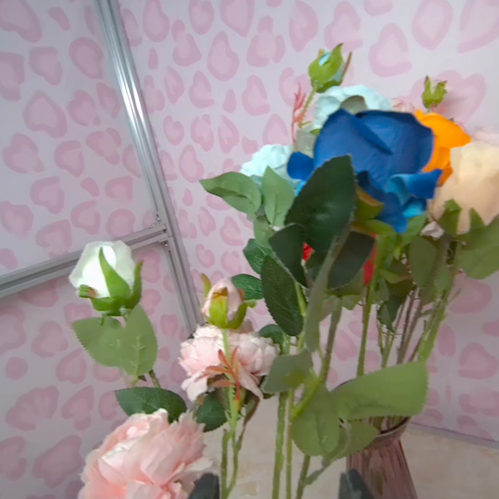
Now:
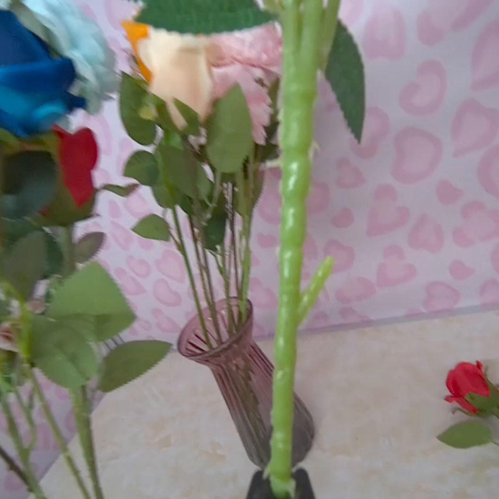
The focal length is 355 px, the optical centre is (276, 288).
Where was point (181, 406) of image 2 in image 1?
[269, 456]
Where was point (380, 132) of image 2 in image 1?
out of view
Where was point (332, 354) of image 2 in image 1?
[446, 463]
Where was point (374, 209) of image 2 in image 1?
out of view
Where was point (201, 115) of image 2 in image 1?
[482, 226]
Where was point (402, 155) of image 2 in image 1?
out of view
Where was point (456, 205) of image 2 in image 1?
out of view
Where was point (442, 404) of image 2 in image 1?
out of view
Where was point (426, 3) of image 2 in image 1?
out of view
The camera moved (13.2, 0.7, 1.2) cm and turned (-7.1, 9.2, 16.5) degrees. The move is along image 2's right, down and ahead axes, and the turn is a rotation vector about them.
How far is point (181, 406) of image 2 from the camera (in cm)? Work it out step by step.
Match in image 1: (269, 456)
Lens distortion: small, but non-square pixels can throw off triangulation
Estimated depth ≈ 67.4 cm
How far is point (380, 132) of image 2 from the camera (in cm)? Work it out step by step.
Match in image 1: out of view, so can't triangulate
Estimated depth ≈ 49.2 cm
